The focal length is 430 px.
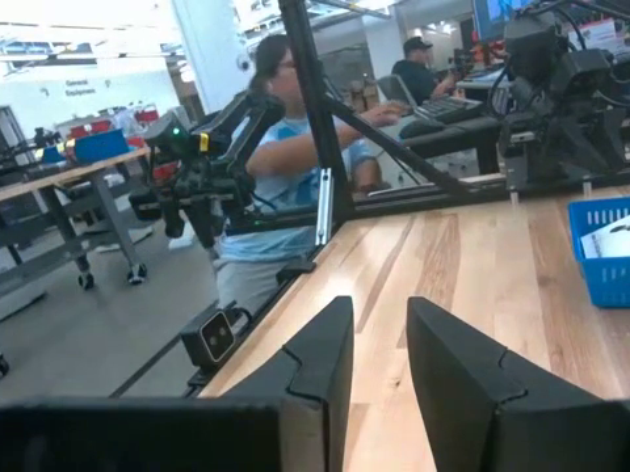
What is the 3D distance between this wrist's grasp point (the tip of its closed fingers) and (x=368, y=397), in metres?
0.276

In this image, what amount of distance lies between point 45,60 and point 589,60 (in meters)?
4.827

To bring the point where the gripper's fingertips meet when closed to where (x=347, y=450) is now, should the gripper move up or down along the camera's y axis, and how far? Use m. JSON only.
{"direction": "down", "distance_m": 0.139}

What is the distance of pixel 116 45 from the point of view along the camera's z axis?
172.55 inches

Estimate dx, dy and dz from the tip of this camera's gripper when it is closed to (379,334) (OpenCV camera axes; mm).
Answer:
(51, 84, 331)

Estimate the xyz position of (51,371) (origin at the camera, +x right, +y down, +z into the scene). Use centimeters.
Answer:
(-139.1, 72.1, 233.0)

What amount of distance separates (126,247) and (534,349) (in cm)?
350.4

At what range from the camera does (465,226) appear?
0.650 meters

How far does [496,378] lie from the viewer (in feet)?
0.207

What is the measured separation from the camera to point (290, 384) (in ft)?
0.205

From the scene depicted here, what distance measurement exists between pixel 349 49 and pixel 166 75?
6.792 ft

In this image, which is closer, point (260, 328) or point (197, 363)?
point (197, 363)

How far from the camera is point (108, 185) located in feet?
11.325

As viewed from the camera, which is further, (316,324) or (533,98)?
(533,98)

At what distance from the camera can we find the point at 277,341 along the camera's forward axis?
484 millimetres

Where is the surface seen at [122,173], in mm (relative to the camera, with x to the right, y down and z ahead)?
(-1590, -517, 3641)

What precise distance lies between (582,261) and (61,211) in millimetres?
3577

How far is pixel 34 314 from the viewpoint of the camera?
327.5 cm

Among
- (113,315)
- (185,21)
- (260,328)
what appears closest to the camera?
(260,328)

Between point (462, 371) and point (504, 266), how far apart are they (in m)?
0.476

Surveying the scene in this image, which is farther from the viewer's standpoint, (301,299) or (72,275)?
(72,275)

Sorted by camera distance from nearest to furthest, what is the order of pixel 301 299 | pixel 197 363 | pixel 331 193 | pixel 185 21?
1. pixel 197 363
2. pixel 301 299
3. pixel 331 193
4. pixel 185 21

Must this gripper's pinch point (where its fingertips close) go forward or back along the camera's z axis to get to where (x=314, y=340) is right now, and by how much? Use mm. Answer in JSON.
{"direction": "back", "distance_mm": 30}

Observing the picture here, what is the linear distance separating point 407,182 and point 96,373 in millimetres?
2003

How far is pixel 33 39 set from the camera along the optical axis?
4052 millimetres

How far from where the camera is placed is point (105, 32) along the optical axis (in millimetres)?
4311

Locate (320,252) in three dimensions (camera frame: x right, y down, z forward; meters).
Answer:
(0.011, 0.027, 0.707)
